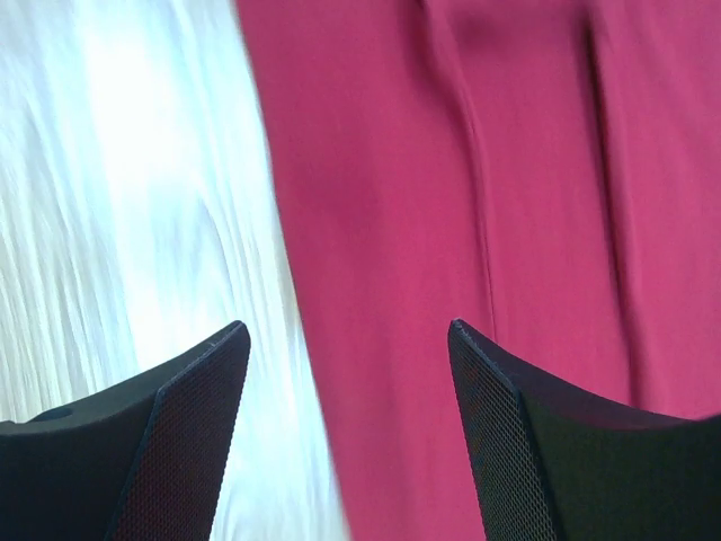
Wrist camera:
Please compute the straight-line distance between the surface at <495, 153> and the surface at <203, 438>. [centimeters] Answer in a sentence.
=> The distance separating the surface at <495, 153> and the surface at <203, 438> is roughly 20 cm.
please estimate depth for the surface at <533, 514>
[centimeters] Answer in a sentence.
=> Looking through the camera, the surface at <533, 514> is about 8 cm away.
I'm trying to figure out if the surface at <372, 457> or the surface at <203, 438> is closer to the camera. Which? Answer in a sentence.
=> In the depth comparison of the surface at <372, 457> and the surface at <203, 438>, the closer one is the surface at <203, 438>.
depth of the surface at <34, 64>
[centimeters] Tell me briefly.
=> The depth of the surface at <34, 64> is 21 cm.
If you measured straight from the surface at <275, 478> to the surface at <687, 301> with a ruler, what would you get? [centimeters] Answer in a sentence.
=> The Euclidean distance from the surface at <275, 478> to the surface at <687, 301> measures 27 cm.
